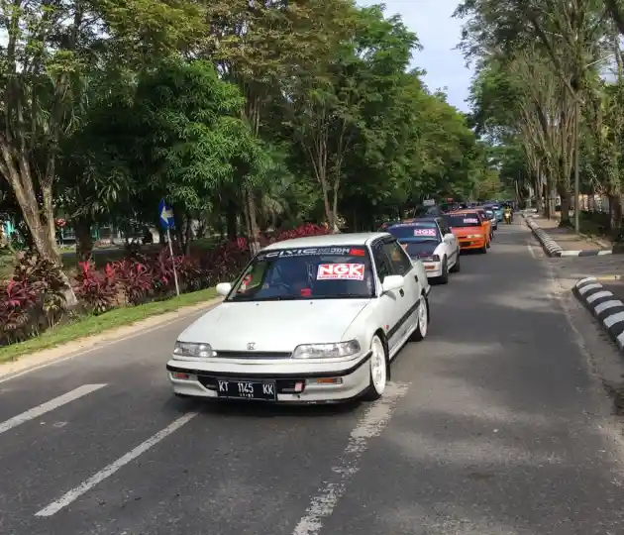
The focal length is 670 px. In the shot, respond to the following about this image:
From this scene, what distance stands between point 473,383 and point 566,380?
36.0 inches

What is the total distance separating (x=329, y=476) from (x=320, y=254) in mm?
3020

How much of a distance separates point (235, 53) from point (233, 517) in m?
16.7

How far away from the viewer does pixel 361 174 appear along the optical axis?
111 ft

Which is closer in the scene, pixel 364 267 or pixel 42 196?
pixel 364 267

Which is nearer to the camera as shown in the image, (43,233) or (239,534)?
(239,534)

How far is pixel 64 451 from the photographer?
5.29m

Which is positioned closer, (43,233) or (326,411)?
(326,411)

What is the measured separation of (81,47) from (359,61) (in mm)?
16179

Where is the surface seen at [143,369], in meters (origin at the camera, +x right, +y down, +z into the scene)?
(-2.07, 1.24, 8.16)

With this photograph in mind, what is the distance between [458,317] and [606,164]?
52.6 ft

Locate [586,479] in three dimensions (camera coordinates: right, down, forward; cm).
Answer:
(176, 135, 426)

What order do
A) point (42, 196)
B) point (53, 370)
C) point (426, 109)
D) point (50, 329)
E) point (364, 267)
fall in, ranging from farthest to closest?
1. point (426, 109)
2. point (42, 196)
3. point (50, 329)
4. point (53, 370)
5. point (364, 267)

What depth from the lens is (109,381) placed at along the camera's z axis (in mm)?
7633

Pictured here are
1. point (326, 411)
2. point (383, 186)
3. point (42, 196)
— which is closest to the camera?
point (326, 411)

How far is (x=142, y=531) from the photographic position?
3797 millimetres

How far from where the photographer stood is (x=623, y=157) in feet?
79.3

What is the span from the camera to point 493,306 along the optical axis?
11609 mm

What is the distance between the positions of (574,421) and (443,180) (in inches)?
2480

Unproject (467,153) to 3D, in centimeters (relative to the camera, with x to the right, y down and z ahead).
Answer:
(1622, -1197, 6969)

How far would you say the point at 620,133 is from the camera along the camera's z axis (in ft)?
79.6

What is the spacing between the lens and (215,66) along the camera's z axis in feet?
66.8

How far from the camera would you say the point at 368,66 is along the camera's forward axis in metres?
29.0
